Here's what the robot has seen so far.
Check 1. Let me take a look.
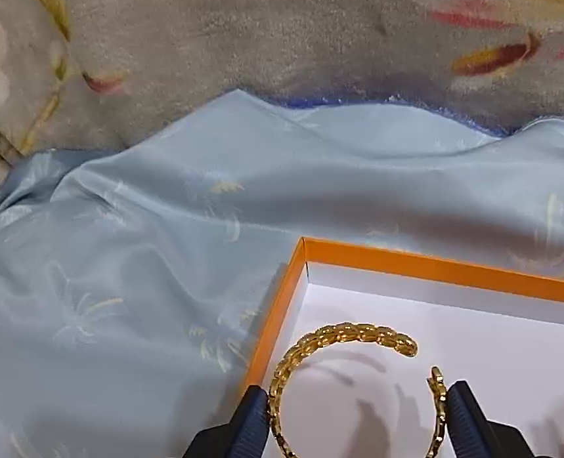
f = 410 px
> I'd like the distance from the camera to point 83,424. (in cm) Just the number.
15.5
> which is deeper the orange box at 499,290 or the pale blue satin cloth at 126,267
pale blue satin cloth
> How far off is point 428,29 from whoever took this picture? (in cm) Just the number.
20.4
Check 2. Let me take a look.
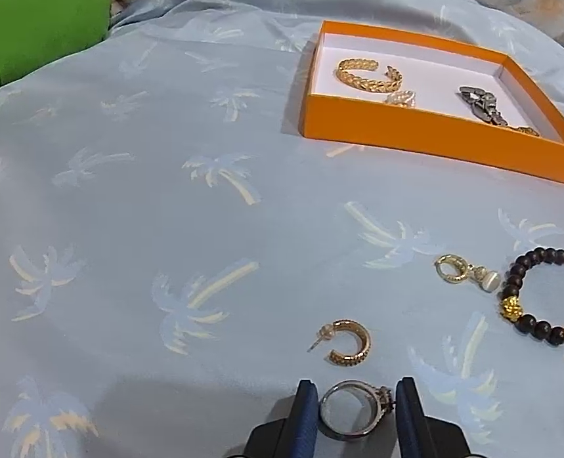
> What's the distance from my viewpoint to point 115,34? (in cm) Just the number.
45.6
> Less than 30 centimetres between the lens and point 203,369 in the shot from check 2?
yes
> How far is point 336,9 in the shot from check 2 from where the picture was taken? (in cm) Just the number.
42.4
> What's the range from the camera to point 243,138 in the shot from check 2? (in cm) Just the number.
25.1
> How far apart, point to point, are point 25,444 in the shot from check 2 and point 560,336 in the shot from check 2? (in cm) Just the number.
21.6
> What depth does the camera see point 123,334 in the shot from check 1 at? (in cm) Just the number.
19.1
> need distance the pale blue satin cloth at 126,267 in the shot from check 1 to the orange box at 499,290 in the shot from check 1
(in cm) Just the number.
19.3
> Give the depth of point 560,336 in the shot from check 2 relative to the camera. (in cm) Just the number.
13.8
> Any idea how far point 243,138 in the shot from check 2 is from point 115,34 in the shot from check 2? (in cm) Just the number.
35.1
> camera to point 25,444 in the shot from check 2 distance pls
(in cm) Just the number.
10.6
